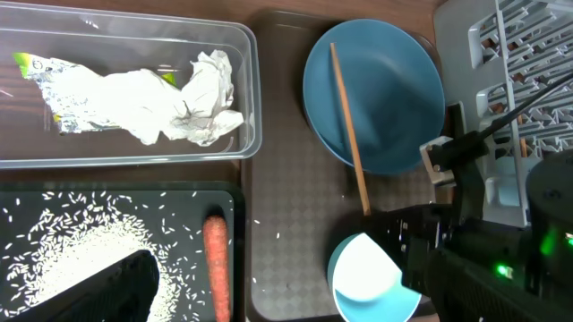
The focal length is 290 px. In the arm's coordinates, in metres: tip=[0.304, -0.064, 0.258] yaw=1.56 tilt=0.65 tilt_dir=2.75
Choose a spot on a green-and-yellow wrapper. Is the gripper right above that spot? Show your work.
Green-and-yellow wrapper: pixel (36, 66)
Where the gripper would land: (226, 220)
Error right in the picture: about -0.190 m
Error up in the picture: about 0.148 m
Picture right, in the arm's axes = (cos(yaw), sin(yaw)) = (cos(1.56), sin(1.56)) = (0.011, 1.000)
Picture up, in the arm's axes = (-sin(yaw), cos(yaw)) = (-1.000, 0.011)
Move = error right * picture right + error up * picture up = -0.190 * (0.011, 1.000) + 0.148 * (-1.000, 0.011) = (-0.150, -0.188) m
Target = tip + move = (0.304, -0.064) + (-0.150, -0.188) = (0.154, -0.252) m
Distance to move = sqrt((-0.150)^2 + (-0.188)^2) = 0.241 m
Lined up (within 0.02 m)? 0.241 >= 0.02, so no
